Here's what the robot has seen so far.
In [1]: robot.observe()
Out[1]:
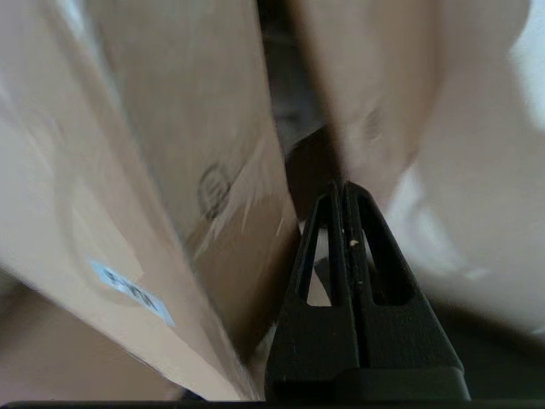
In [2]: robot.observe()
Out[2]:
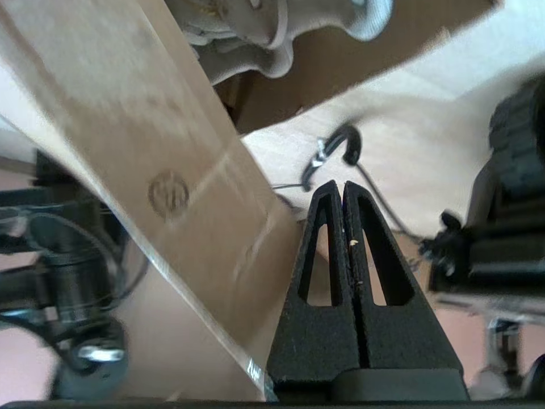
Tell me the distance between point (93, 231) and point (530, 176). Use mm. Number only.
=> 439
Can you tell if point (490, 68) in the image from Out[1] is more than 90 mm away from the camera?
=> Yes
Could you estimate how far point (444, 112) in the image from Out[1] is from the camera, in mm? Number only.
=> 245
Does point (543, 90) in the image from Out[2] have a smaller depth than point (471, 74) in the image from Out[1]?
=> No
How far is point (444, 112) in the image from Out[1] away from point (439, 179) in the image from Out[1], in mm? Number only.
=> 66
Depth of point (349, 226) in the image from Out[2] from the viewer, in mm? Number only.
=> 105
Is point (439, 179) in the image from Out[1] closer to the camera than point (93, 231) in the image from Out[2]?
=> Yes
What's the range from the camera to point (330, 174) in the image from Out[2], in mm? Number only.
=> 813
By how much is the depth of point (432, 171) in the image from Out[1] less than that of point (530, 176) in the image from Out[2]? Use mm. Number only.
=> 47
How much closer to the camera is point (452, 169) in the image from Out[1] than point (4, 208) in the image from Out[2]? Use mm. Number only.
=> 96
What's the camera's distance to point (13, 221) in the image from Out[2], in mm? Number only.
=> 378
